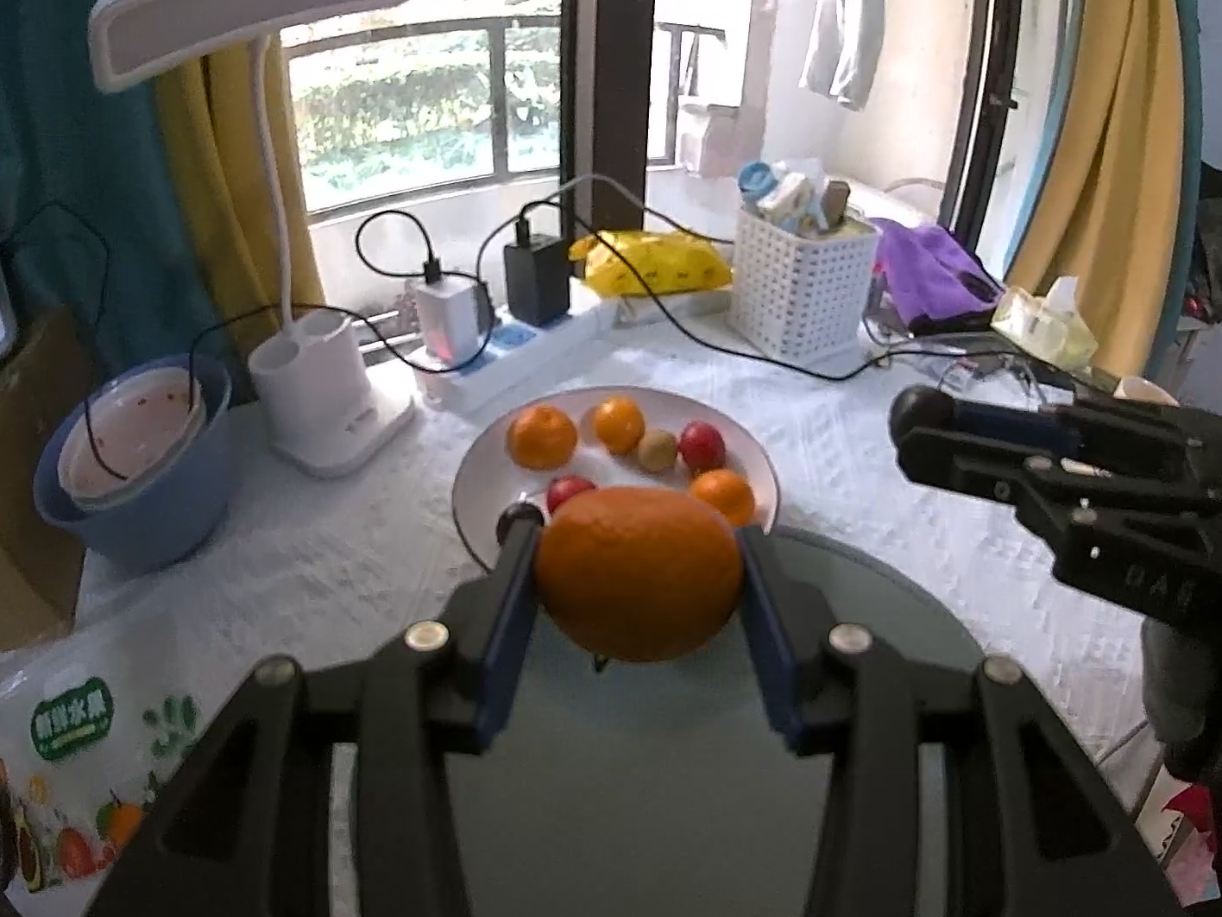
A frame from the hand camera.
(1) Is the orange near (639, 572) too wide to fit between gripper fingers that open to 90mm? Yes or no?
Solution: No
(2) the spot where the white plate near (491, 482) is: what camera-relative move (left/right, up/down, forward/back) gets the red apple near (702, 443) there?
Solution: Left 123mm, down 22mm, back 13mm
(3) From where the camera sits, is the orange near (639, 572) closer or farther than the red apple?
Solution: Closer
